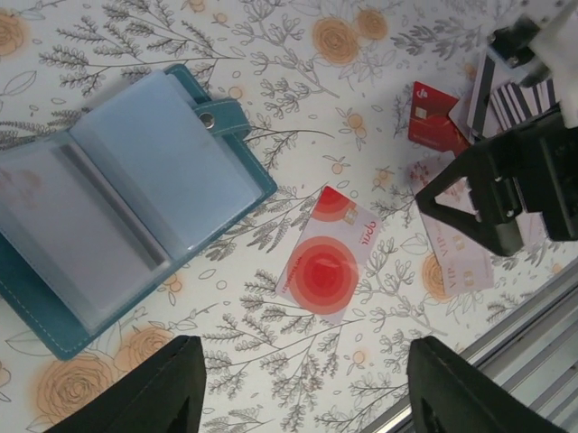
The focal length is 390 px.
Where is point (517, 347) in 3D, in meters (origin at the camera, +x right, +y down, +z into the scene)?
(0.195, 0.113, 0.327)

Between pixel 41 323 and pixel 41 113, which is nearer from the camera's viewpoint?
pixel 41 323

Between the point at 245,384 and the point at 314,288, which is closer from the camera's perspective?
the point at 245,384

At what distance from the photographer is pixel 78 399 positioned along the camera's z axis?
0.21 metres

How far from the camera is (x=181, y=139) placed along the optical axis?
0.754 ft

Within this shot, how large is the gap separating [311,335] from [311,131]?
5.67 inches

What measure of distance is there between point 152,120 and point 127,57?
0.06m

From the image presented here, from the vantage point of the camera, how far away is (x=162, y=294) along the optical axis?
236mm

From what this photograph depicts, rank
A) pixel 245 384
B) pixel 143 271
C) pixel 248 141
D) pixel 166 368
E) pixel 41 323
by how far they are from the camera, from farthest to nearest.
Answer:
pixel 248 141 → pixel 245 384 → pixel 143 271 → pixel 41 323 → pixel 166 368

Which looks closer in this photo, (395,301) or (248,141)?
(248,141)

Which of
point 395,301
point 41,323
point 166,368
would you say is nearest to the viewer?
point 166,368

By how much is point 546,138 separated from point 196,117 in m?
0.19

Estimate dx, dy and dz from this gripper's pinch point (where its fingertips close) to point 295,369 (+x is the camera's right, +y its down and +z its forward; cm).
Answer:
(0.0, 6.7, 16.3)

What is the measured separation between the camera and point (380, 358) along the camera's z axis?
28.0cm

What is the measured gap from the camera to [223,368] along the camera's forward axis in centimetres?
24.2

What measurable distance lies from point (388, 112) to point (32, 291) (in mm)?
265

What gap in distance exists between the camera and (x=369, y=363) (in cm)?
27.7

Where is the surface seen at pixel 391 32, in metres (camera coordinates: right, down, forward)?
(0.086, -0.155, 0.323)

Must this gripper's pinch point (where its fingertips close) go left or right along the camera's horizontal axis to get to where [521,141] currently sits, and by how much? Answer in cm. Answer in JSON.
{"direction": "right", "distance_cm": 11.9}

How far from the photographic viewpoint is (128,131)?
0.22m

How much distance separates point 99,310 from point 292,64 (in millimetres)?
207

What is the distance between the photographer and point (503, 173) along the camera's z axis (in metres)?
0.21

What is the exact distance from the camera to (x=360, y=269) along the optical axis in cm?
28.3

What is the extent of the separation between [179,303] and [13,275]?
8.6 cm

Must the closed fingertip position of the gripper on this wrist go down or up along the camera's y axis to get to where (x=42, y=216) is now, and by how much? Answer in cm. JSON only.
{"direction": "up", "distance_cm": 3.4}

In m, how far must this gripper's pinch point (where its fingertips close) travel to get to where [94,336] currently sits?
0.15

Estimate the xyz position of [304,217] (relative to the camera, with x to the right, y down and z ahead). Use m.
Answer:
(0.011, 0.001, 0.274)
